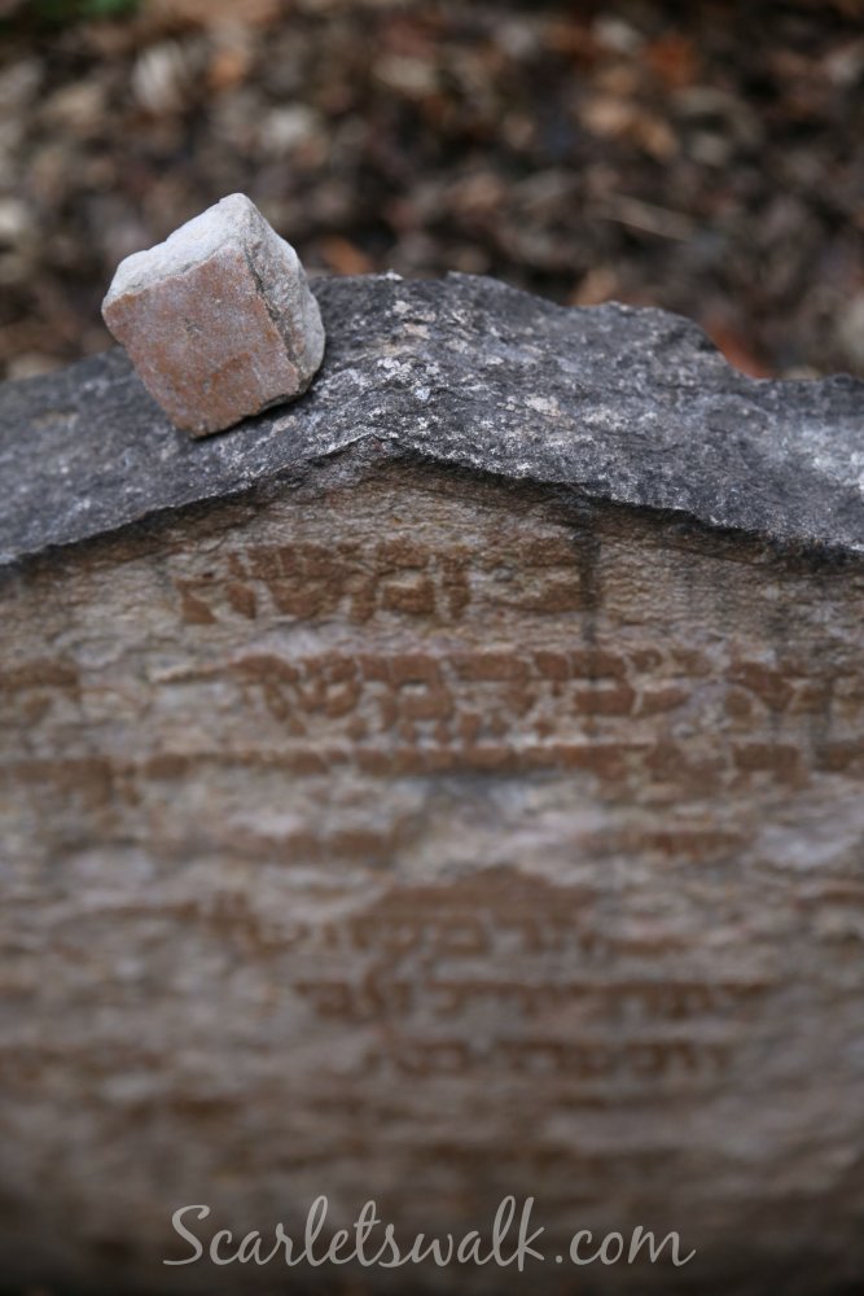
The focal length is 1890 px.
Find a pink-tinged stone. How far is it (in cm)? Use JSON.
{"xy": [216, 318], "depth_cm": 53.7}
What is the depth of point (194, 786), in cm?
64.1
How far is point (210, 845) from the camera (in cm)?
65.7
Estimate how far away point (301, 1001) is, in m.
0.698
